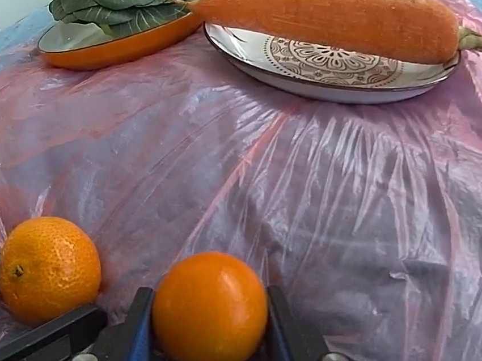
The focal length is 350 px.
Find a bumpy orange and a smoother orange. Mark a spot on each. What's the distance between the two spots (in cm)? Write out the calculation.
Bumpy orange: at (48, 262), depth ≈ 11.4 cm
Smoother orange: at (211, 318), depth ≈ 9.2 cm
Gap in the image plane ≈ 5.9 cm
Depth gap = 11.4 − 9.2 = 2.2 cm
Total distance = √(gap in the image plane² + depth gap²) = √(5.9² + 2.2²) = 6.3 cm
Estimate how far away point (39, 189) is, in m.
0.160
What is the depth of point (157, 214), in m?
0.143
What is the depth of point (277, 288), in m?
0.111
